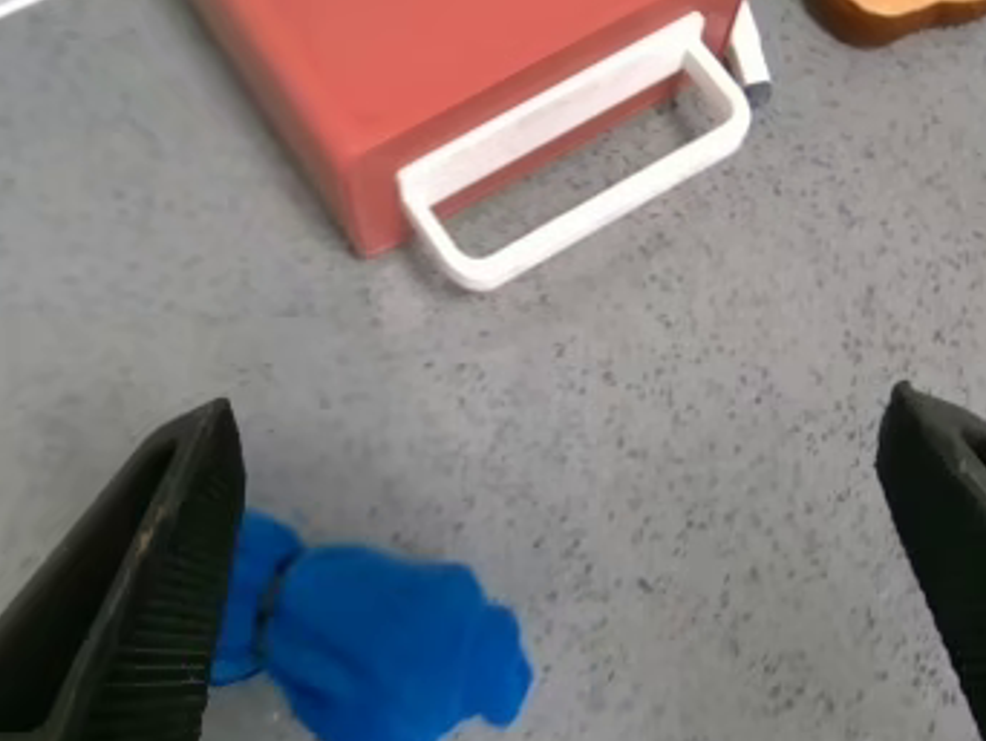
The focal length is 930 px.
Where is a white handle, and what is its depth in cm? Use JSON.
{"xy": [673, 50], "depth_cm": 39.8}
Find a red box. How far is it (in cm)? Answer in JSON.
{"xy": [393, 44], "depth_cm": 36.7}
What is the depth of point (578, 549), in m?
0.384
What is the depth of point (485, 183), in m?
0.414
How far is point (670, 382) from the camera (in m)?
0.405
